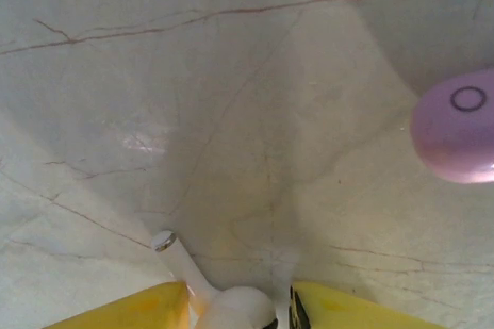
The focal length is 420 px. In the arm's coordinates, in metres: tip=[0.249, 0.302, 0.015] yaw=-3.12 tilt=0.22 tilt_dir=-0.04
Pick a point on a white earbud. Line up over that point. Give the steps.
White earbud: at (235, 325)
Spot straight below the gripper: (239, 303)
Offset right in the image ~ 0.001 m
Offset up in the image ~ 0.001 m
Image right, in the arm's axes = (cos(yaw), sin(yaw)) = (cos(-3.12), sin(-3.12)) = (-1.000, -0.022)
Image up, in the arm's axes = (-sin(yaw), cos(yaw)) = (0.022, -1.000)
Move = offset right * image right + offset up * image up = 0.001 * (-1.000, -0.022) + 0.001 * (0.022, -1.000) = (-0.001, -0.001) m
Goal = tip + move = (0.249, 0.302) + (-0.001, -0.001) = (0.248, 0.301) m
Distance to move = sqrt((-0.001)**2 + (-0.001)**2) = 0.001 m
Already lined up (within 0.02 m)? 0.001 < 0.02, so yes
